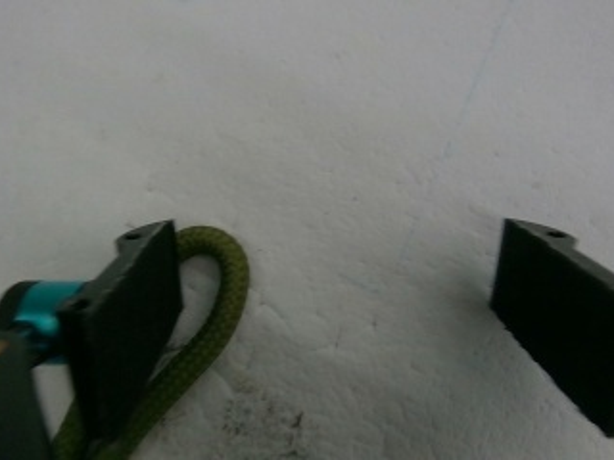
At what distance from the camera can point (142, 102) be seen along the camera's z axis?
0.114 m

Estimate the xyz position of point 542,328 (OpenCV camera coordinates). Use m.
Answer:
(0.042, 0.018, 0.076)

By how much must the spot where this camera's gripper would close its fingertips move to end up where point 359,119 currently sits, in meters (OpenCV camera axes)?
(0.009, -0.039, 0.002)

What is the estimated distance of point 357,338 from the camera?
99 mm

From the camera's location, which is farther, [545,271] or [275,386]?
[275,386]

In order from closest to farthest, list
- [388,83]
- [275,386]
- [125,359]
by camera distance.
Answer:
[125,359] → [275,386] → [388,83]

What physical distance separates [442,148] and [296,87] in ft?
0.142

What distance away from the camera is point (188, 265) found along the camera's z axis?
10.3cm

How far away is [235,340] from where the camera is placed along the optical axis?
0.098 metres

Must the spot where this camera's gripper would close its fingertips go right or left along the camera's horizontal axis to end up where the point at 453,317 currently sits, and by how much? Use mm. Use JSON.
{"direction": "right", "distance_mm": 30}

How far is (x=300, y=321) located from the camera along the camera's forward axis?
10.0 centimetres

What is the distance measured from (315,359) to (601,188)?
0.087 metres

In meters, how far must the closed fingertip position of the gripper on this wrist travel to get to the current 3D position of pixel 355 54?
0.060

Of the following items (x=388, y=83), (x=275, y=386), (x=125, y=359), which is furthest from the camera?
(x=388, y=83)

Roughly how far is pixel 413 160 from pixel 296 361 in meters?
0.060

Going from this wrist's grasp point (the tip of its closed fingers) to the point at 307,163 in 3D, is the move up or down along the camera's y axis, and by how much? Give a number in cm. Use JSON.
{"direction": "up", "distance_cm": 2.6}

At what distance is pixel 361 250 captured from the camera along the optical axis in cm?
10.5

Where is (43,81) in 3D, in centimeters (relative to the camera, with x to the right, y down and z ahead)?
(-7.5, -4.2, 11.5)

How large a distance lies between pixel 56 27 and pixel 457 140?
0.394ft

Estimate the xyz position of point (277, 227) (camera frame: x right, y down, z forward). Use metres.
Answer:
(-0.008, -0.001, 0.106)

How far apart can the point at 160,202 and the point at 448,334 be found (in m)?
0.079

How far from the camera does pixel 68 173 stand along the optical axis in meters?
0.108

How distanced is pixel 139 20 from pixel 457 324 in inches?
4.82

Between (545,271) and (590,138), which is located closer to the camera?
(545,271)

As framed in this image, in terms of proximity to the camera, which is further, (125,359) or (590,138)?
(590,138)

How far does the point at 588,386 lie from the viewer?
0.067 m

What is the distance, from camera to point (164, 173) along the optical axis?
10.9 cm
